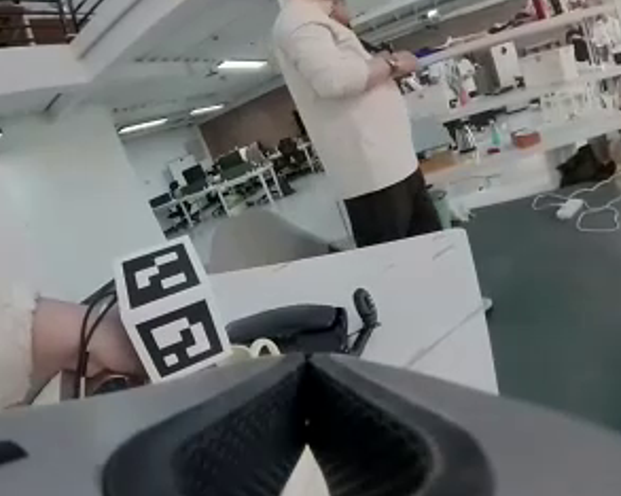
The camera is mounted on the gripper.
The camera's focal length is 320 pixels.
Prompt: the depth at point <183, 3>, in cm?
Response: 206.4 cm

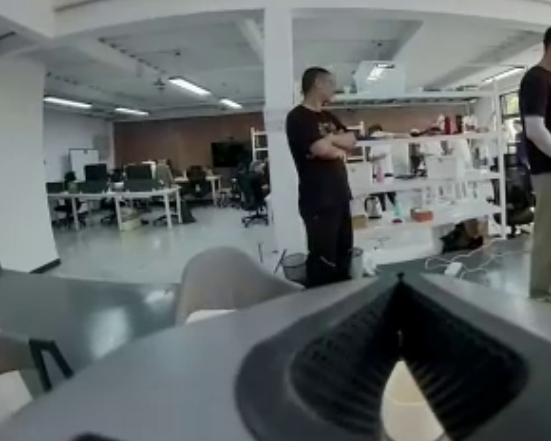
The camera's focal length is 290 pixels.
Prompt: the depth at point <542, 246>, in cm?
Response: 126.0 cm

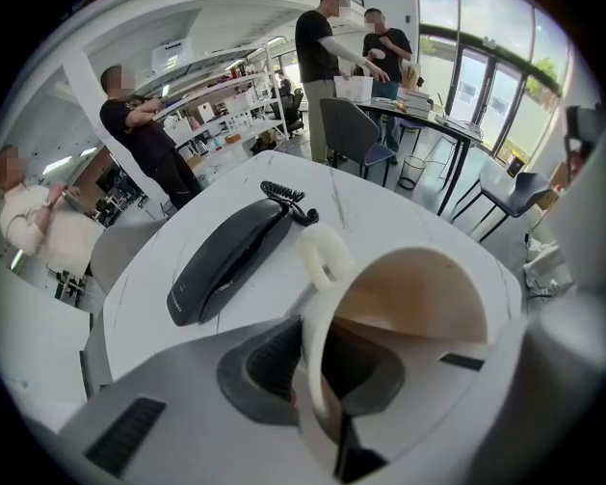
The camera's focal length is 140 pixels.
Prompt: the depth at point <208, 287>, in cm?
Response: 13.2 cm

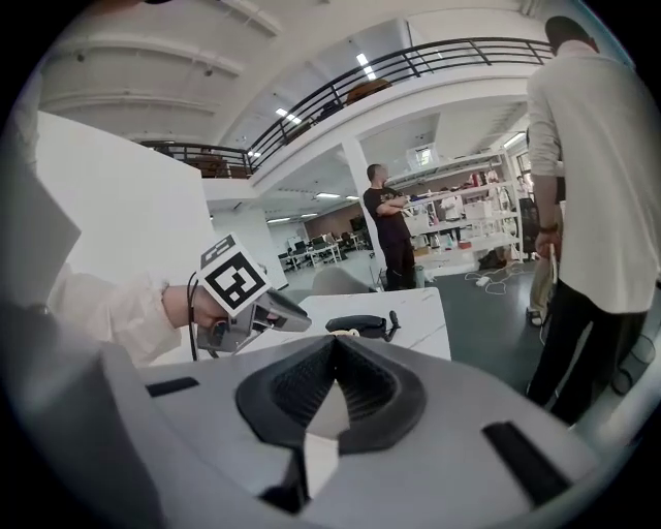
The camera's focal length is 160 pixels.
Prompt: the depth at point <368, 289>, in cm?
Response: 108.6 cm

